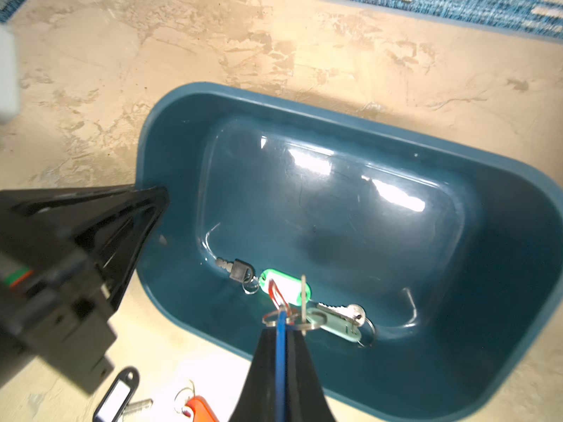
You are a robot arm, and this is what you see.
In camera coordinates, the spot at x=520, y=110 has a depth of 26 cm.
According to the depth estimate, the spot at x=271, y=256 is 23 cm from the camera.
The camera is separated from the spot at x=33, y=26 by 37 cm.
